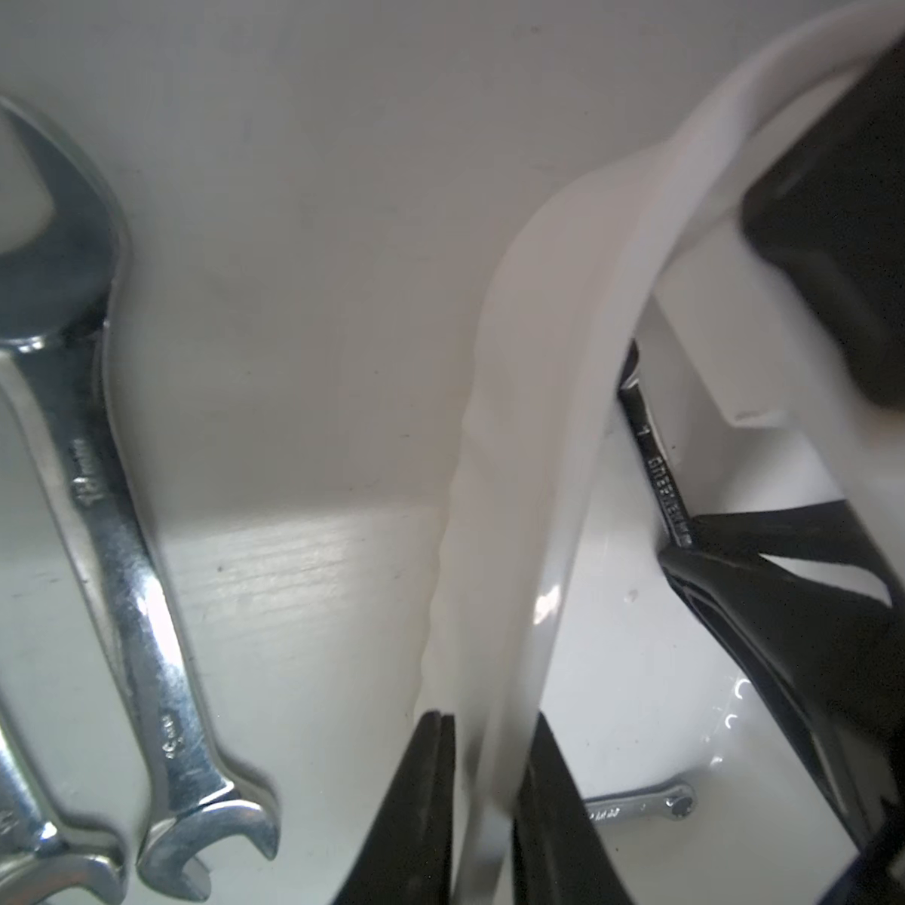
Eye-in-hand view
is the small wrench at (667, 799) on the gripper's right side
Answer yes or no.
Yes
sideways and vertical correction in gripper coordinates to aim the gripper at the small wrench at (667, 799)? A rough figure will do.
7 centimetres to the right; 12 centimetres down
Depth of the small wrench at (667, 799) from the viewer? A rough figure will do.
20 centimetres
